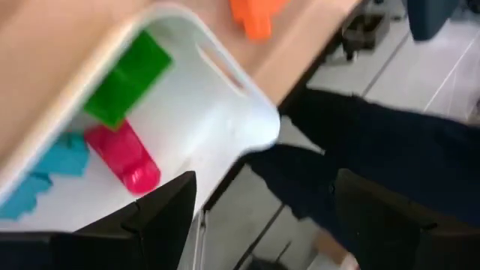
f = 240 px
Q: you're the gripper. is the green block at column 126, row 78 less than 0.3 m from your fingertips? Answer in JSON.
A: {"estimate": true}
Q: you're the gripper. is the teal block at column 45, row 169 less than 0.11 m from your fingertips? Answer in JSON.
A: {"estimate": false}
Q: you're the gripper. is the red block at column 124, row 153 less than 0.19 m from your fingertips? Answer in JSON.
A: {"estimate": true}
